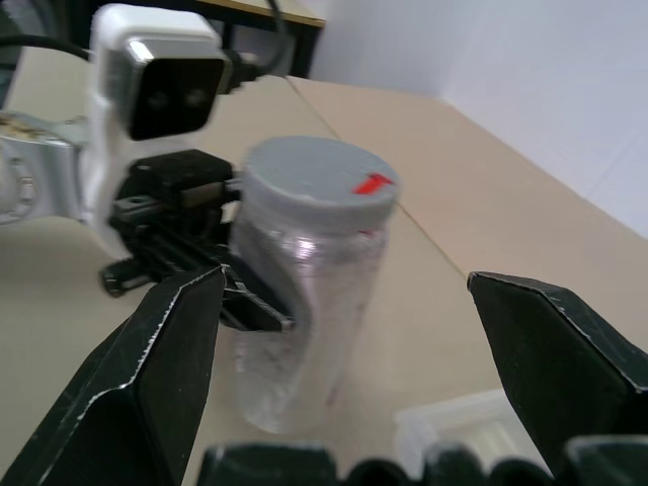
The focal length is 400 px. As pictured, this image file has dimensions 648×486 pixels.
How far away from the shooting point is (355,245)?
4.75 inches

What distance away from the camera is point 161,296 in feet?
0.246

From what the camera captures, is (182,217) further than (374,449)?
No

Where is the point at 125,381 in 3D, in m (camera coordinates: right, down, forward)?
(-0.029, 0.020, 0.058)

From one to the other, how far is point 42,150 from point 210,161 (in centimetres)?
9.3

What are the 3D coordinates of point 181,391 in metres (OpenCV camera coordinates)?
(-0.025, 0.027, 0.073)

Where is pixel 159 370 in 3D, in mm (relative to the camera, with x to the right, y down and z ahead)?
(-26, 21, 64)

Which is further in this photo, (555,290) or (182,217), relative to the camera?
(182,217)

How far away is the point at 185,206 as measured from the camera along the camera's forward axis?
0.552 ft

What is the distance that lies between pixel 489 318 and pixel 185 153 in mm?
153

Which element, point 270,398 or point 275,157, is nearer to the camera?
point 275,157

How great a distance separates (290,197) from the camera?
11.3cm

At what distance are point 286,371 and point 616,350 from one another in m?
0.114

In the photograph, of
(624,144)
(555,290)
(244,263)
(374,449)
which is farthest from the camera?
(624,144)

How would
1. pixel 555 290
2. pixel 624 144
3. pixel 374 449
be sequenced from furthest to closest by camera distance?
1. pixel 624 144
2. pixel 374 449
3. pixel 555 290

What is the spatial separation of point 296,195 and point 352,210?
0.054 ft

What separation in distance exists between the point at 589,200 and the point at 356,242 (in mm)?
643

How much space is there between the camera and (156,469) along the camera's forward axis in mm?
64

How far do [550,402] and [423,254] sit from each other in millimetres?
326

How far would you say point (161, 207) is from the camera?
0.165 metres

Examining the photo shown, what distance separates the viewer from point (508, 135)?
28.68 inches

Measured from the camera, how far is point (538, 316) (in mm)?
75

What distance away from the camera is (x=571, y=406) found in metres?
0.068
